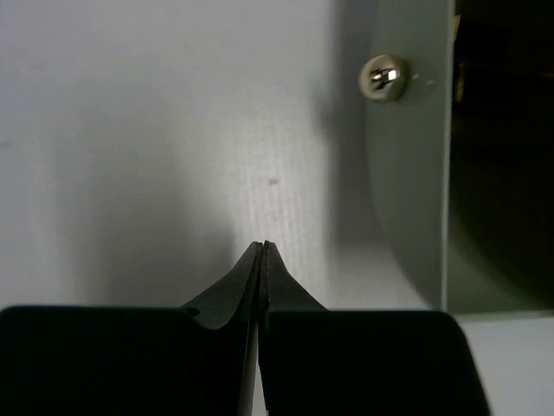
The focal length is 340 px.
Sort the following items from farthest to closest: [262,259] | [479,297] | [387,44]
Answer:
[387,44]
[479,297]
[262,259]

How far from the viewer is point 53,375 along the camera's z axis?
0.099 ft

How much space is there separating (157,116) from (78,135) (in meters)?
0.046

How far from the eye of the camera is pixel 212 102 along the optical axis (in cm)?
20.6

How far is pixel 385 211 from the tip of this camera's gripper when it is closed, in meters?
0.069

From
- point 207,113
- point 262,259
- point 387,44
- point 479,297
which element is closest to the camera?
point 262,259

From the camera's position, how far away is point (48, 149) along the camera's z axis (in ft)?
0.620

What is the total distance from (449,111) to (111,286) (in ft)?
0.637

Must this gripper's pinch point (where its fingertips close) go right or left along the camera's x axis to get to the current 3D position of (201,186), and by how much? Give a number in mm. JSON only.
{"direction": "left", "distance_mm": 40}

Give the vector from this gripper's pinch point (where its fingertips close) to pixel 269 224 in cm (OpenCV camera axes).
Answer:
(0.2, -1.0, 6.4)

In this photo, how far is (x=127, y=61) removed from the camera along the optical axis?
19.6cm

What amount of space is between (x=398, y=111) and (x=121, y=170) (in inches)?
6.09

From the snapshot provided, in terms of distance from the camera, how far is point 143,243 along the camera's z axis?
0.653ft

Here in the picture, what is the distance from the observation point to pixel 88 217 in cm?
19.3

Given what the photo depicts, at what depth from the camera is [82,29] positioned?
191 millimetres

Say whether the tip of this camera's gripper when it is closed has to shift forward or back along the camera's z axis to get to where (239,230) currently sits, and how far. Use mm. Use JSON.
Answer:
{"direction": "forward", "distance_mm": 60}

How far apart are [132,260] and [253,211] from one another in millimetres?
77

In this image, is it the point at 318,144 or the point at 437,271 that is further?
the point at 318,144

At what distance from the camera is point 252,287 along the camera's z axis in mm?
96

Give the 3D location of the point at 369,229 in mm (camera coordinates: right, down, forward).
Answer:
(61, 11, 226)

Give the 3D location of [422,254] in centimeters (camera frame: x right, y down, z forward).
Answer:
(6.1, 1.7, 14.1)

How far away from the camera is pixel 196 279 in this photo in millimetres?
205

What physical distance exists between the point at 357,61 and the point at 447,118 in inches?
4.49

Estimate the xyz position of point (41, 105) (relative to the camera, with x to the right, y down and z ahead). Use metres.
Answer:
(-0.132, -0.060, 0.188)

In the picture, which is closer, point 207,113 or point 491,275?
point 491,275

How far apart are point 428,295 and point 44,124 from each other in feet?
0.709
